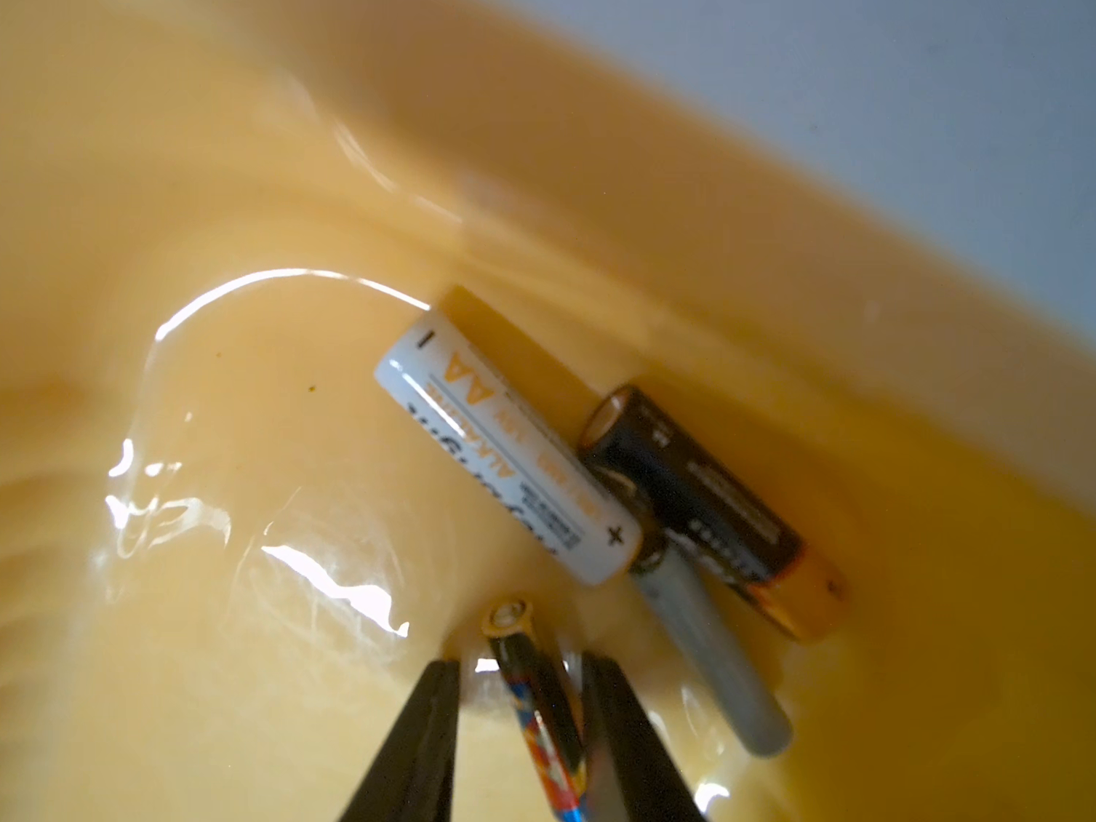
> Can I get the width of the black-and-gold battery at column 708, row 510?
Around 1.4 centimeters, I'd say.
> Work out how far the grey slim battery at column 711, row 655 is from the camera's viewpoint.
Around 8.3 centimeters.
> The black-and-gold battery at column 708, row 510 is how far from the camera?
Approximately 7.4 centimeters.
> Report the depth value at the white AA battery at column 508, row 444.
7.3 centimeters.
